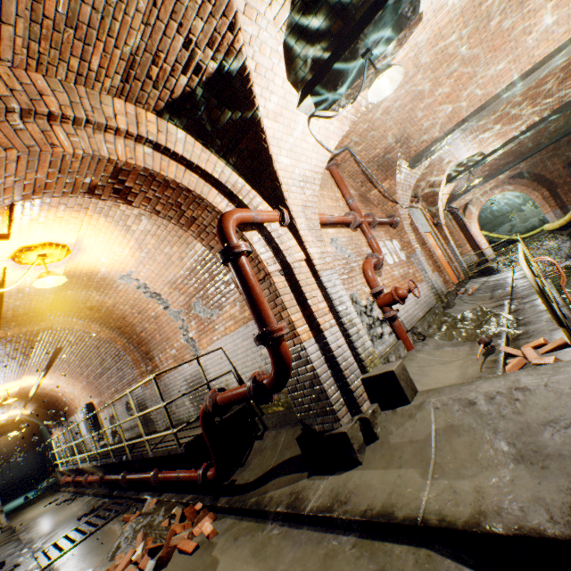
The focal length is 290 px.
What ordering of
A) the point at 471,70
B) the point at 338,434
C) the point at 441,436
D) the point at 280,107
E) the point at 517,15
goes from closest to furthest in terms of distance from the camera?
1. the point at 441,436
2. the point at 338,434
3. the point at 280,107
4. the point at 517,15
5. the point at 471,70

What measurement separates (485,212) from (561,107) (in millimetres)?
19746

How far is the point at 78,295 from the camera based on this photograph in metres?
6.59

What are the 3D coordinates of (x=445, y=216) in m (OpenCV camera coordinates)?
(11.33, -4.89, 20.20)

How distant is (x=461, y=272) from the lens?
1194 cm

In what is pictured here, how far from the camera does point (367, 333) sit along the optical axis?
4.66 meters

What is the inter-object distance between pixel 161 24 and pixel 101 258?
13.7 ft

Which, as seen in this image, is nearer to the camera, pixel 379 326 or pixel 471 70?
pixel 379 326

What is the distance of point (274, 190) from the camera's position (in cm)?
402

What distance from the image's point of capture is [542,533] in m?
1.73

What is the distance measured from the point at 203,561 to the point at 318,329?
9.52ft

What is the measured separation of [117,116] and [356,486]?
4566 mm

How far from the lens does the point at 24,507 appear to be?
12773 mm

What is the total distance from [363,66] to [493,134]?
862 centimetres

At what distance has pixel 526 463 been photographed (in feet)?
7.23

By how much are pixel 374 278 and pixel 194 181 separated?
3516mm

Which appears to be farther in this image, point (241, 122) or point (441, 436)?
point (241, 122)

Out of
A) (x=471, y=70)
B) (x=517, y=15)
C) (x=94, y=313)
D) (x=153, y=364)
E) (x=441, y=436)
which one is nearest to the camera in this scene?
(x=441, y=436)

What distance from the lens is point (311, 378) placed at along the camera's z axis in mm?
3621

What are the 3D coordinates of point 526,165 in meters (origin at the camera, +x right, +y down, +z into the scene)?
(14.28, -7.10, 16.89)

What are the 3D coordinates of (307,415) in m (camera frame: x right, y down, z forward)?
(0.29, 1.71, 3.77)

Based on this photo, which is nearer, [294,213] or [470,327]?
[294,213]

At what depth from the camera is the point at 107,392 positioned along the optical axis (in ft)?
35.0
